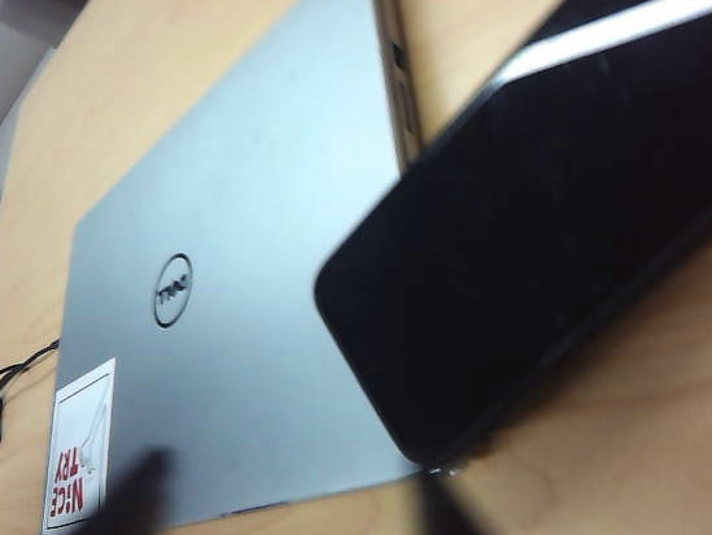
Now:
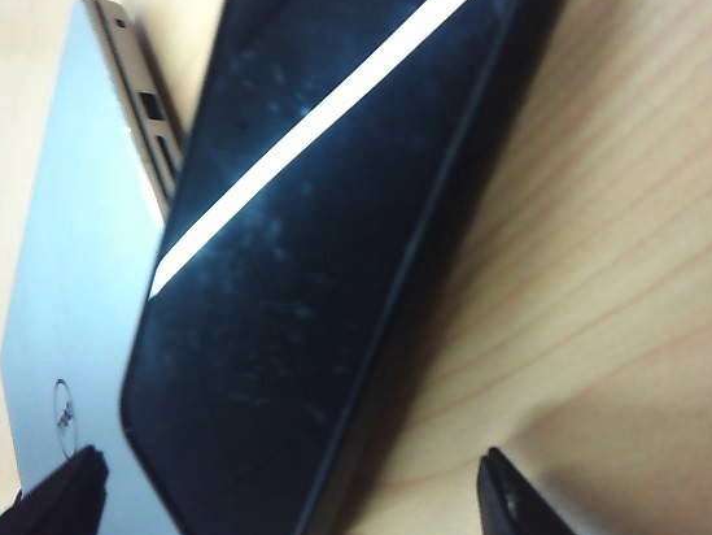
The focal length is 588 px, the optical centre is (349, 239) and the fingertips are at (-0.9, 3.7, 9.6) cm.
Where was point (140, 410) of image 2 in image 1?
[338, 284]
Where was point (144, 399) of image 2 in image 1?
[347, 275]
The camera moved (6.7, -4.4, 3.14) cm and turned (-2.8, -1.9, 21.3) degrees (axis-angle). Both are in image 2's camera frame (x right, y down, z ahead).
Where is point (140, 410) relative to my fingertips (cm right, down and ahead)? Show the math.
In image 1: (338, 284)
Lens distortion: small
With the camera's turn undone = (338, 284) rotated by (2.8, 1.9, -21.3) degrees = (369, 253)
Shift in x = 369 − 140 = 229 px
Pixels from centre = 369 − 349 = 20 px
Depth = (focal length × move right − pixels from centre × move ahead) / shift = (588 × 6.7 − 20 × 3.14) / 229 = (3939.6 − 62.8) / 229 = 3876.8 / 229 = 16.9 cm
Right of the camera = (x − centre x) × depth / focal length = (140 − 349) × 16.9 / 588 = -6.0 cm
Down from the camera = (y − centre y) × depth / focal length = (410 − 239) × 16.9 / 588 = 4.9 cm
From the fingertips = (right, down, depth) − fingertips = (-6.0, 4.9, 16.9) − (-0.9, 3.7, 9.6) = (-5.1, 1.2, 7.3) cm
Between the fingers? no
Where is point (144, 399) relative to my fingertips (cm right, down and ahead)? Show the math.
In image 1: (347, 275)
Lens distortion: small
With the camera's turn undone = (347, 275) rotated by (2.8, 1.9, -21.3) degrees = (374, 242)
Shift in x = 374 − 144 = 230 px
Pixels from centre = 374 − 349 = 25 px
Depth = (focal length × move right − pixels from centre × move ahead) / shift = (588 × 6.7 − 25 × 3.14) / 230 = (3939.6 − 78.5) / 230 = 3861.1 / 230 = 16.8 cm
Right of the camera = (x − centre x) × depth / focal length = (144 − 349) × 16.8 / 588 = -5.9 cm
Down from the camera = (y − centre y) × depth / focal length = (399 − 239) × 16.8 / 588 = 4.6 cm
From the fingertips = (right, down, depth) − fingertips = (-5.9, 4.6, 16.8) − (-0.9, 3.7, 9.6) = (-5.0, 0.9, 7.2) cm
Between the fingers? no
